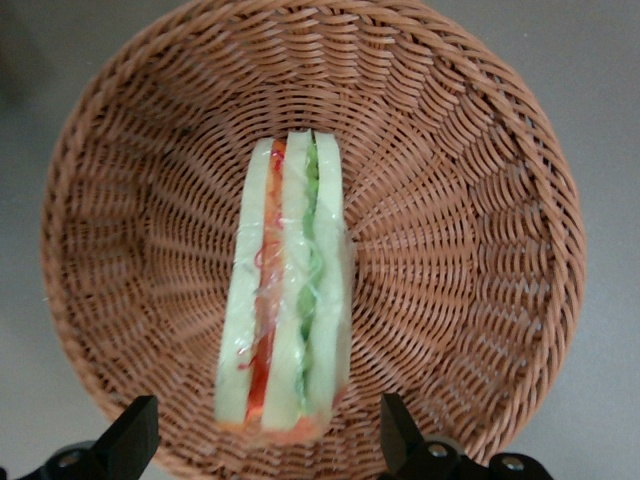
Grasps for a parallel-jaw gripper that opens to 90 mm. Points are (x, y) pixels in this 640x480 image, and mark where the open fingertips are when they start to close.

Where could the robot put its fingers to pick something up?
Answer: [[207, 297], [373, 306]]

